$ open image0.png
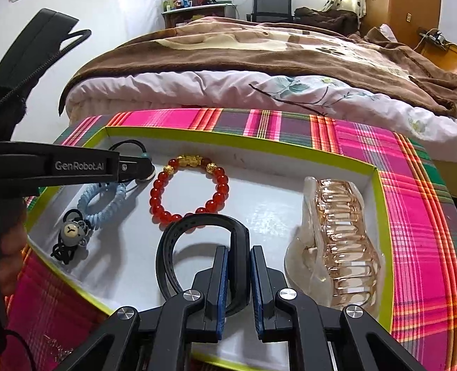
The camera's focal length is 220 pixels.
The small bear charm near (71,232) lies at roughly 13.2 centimetres from the camera.
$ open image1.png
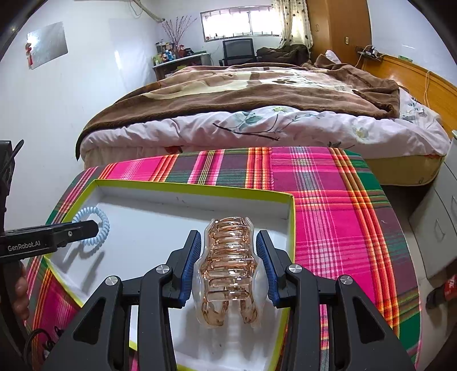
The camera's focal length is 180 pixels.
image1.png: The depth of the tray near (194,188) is 17.1 centimetres.
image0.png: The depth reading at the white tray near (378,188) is 13.3 centimetres.
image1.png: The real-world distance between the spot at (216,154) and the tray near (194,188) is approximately 10.4 centimetres.
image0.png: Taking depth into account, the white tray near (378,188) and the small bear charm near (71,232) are 23.4 centimetres apart.
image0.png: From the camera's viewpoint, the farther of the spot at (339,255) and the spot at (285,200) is the spot at (285,200).
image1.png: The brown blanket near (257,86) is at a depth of 68.5 centimetres.
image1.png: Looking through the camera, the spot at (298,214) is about 16.8 centimetres away.
